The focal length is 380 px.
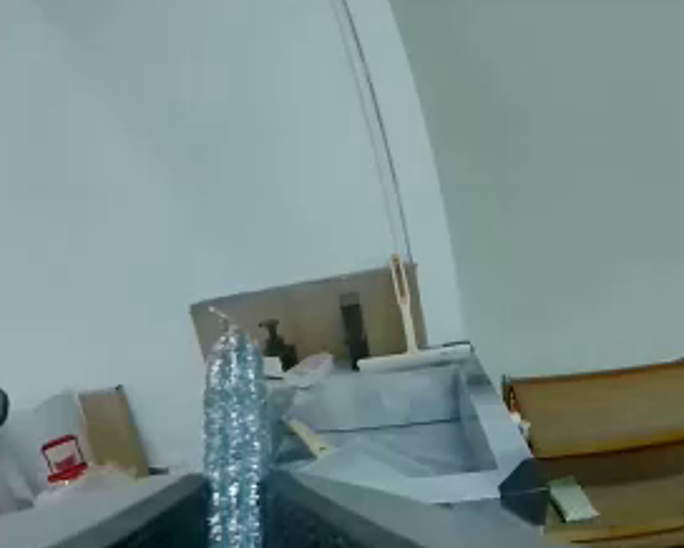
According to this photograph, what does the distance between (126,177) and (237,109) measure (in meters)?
0.39

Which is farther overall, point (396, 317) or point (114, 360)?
point (114, 360)

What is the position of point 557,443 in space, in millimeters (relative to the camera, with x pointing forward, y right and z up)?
(681, 426, -315)

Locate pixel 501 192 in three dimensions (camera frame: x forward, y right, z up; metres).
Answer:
(1.053, 0.445, 0.224)

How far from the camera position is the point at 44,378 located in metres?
1.11

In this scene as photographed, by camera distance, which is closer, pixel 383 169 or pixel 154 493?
pixel 154 493

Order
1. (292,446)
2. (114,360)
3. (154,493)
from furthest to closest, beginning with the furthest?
1. (114,360)
2. (292,446)
3. (154,493)

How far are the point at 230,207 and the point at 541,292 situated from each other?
2.989ft

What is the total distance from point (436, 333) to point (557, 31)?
0.92m

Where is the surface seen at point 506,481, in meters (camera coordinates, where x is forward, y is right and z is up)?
(0.450, 0.221, -0.258)

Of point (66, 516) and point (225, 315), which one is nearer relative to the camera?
point (66, 516)

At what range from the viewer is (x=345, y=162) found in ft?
3.05

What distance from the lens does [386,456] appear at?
73.8 cm

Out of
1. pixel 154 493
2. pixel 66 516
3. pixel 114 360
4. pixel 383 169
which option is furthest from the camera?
pixel 114 360

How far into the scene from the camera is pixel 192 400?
1068mm

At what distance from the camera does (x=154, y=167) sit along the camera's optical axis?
0.96 metres

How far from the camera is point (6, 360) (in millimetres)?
1122

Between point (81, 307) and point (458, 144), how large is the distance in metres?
1.26

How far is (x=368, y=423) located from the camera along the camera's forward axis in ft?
2.78

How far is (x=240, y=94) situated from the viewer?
920 millimetres

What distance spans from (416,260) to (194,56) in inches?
31.38

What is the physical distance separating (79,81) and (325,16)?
778 mm

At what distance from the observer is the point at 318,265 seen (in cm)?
97.4
